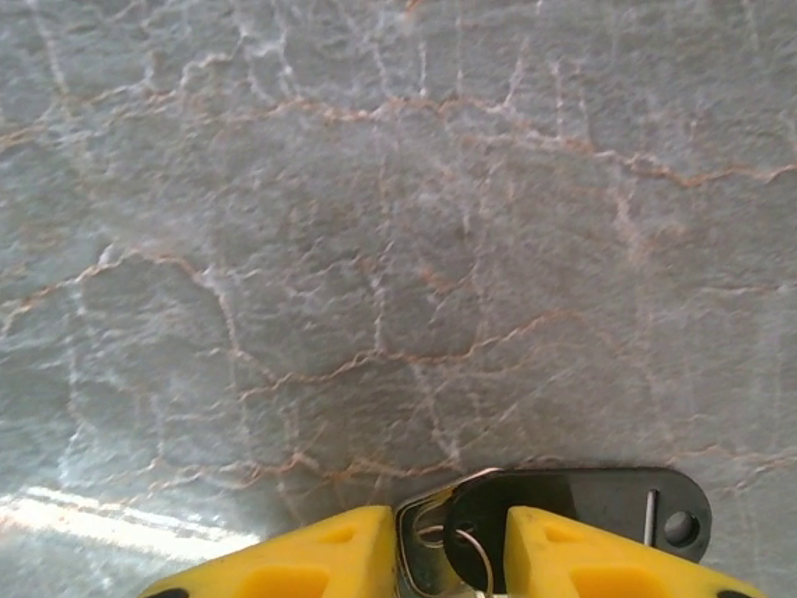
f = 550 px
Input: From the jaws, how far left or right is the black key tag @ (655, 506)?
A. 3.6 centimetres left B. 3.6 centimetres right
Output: B
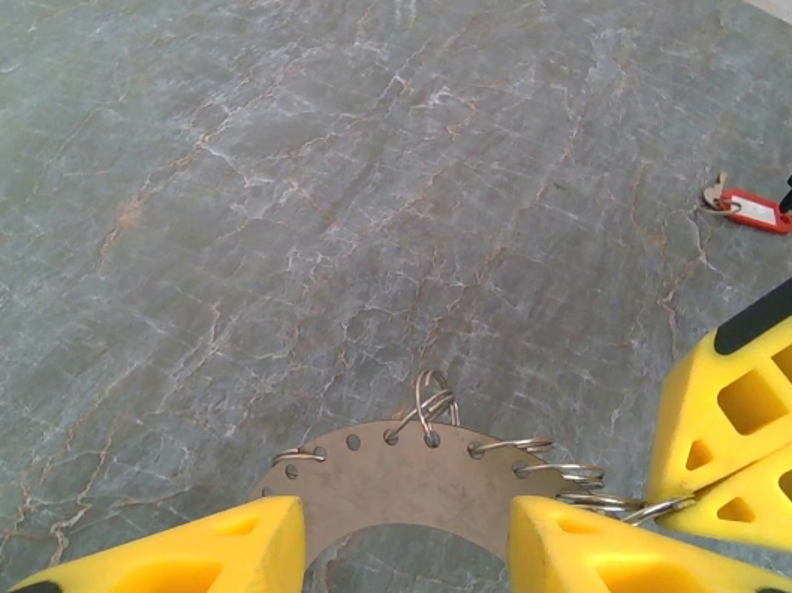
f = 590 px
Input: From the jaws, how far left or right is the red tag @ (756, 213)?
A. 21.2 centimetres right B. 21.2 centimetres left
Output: A
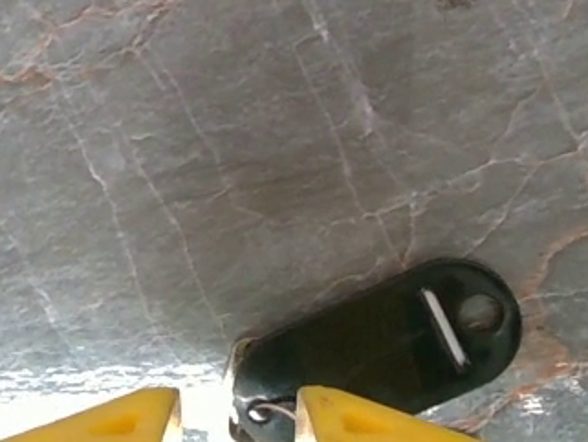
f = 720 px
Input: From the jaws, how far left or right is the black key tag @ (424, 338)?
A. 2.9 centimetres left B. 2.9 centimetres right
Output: B
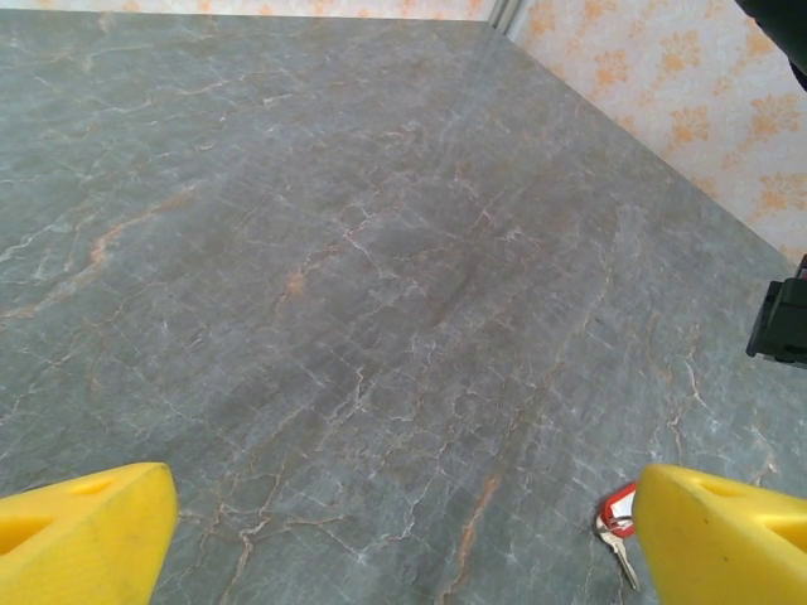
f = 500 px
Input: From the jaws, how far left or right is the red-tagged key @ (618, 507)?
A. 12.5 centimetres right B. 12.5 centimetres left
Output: A
